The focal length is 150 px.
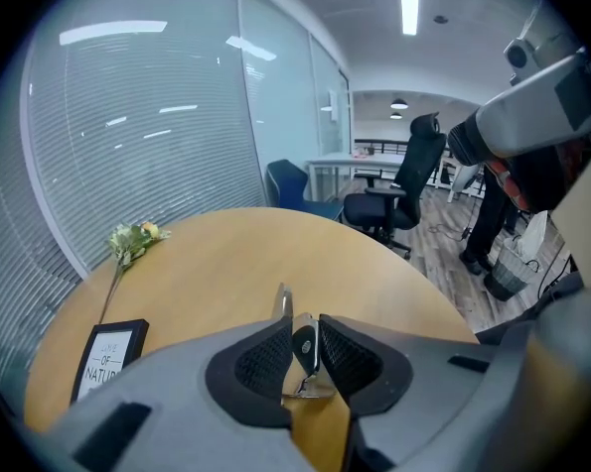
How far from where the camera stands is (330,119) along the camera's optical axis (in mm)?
1807

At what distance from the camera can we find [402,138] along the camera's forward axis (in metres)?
3.19

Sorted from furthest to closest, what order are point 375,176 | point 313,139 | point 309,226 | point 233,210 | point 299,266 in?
point 313,139 → point 375,176 → point 233,210 → point 309,226 → point 299,266

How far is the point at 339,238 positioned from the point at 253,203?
0.86 meters

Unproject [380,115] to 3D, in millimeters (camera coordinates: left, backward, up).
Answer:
(-2271, -3095, 3298)

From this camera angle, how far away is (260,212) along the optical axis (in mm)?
418

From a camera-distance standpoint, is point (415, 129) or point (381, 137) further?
point (381, 137)

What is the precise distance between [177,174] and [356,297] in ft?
2.64

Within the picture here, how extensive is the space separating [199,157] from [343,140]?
2649 millimetres

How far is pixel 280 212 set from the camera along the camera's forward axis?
0.40 m

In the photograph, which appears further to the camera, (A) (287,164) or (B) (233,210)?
(A) (287,164)

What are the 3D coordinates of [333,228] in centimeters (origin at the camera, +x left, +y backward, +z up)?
(-7.6, -29.8, 1.5)

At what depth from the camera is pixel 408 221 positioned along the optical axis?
86.6 cm

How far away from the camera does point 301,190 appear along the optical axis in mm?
1267

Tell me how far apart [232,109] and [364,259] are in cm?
100.7

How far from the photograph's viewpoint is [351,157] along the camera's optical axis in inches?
55.02

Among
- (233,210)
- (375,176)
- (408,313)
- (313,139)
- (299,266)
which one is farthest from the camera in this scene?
(313,139)

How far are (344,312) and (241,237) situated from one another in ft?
0.82

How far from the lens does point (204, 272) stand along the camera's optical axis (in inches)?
9.10

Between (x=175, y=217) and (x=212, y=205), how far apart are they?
20.5 centimetres

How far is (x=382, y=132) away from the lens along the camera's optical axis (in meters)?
3.34

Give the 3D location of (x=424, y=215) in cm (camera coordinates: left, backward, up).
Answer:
(-185.9, -175.2, 31.3)

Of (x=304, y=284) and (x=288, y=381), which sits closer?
(x=288, y=381)
